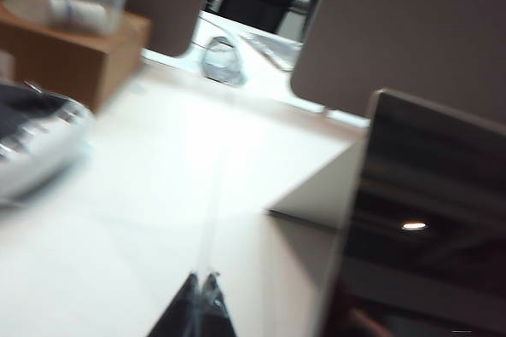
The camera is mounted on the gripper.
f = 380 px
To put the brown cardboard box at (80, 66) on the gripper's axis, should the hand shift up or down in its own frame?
Move the gripper down.
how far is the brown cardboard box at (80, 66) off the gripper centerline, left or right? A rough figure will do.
Roughly 19 cm to the left.
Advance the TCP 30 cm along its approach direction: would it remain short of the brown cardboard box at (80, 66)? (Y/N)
Y
